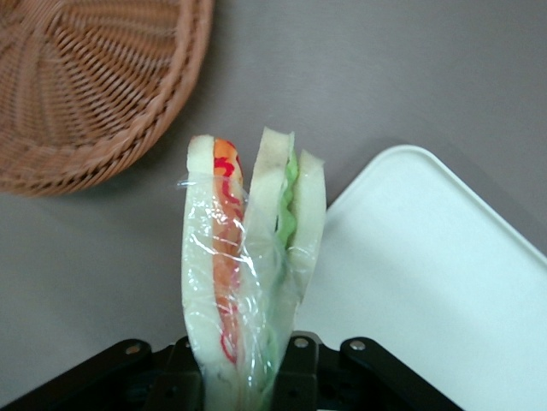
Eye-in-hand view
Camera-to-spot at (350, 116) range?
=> 10.8 inches
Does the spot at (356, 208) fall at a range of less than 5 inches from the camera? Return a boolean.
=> False
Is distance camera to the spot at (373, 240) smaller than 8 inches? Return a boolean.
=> False
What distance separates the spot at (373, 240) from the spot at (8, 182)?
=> 12.0 inches
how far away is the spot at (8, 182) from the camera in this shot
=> 10.4 inches
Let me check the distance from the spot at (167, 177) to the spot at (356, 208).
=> 6.7 inches
